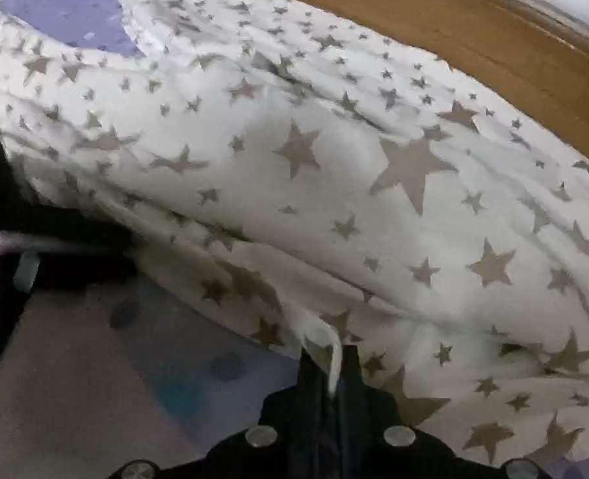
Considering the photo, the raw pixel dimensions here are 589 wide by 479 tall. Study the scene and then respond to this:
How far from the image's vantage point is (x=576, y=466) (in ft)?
0.352

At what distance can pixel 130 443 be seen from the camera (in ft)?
0.353

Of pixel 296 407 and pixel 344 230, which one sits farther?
pixel 344 230

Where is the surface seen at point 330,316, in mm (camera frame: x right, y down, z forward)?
(12, 27, 138)

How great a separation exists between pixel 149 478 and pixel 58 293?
0.346ft

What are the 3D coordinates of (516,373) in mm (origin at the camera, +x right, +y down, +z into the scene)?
(80, 48, 123)

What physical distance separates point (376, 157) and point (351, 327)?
64 millimetres

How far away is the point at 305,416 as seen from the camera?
8.6 centimetres

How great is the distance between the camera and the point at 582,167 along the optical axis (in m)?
0.216

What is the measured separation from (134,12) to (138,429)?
38.6 cm

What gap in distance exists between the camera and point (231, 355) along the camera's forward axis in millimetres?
135

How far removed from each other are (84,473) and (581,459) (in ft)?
0.583

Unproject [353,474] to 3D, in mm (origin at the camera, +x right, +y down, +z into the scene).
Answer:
(11, 45, 67)

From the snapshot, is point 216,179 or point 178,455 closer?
point 178,455

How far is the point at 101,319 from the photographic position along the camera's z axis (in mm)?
137

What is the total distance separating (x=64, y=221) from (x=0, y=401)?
71 millimetres

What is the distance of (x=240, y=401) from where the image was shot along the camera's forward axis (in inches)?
4.85

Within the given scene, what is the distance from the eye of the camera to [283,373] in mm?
133

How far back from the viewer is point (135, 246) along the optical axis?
15.4 cm

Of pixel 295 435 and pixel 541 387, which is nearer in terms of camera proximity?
pixel 295 435

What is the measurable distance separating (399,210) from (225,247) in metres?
0.064
